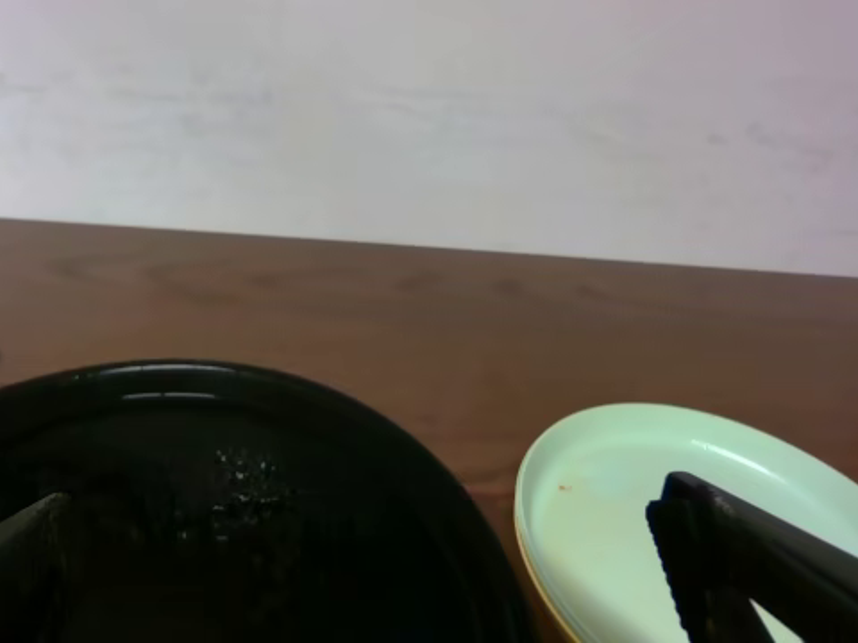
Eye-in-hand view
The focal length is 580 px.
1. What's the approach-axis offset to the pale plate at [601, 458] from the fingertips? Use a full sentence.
Along where the gripper points, the separation between its tips and the pale plate at [601, 458] is 19.6 cm.
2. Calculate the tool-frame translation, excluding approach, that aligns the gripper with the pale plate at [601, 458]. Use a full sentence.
Aligning the claw with the pale plate at [601, 458] in gripper coordinates takes 14.1 cm right and 13.8 cm down.
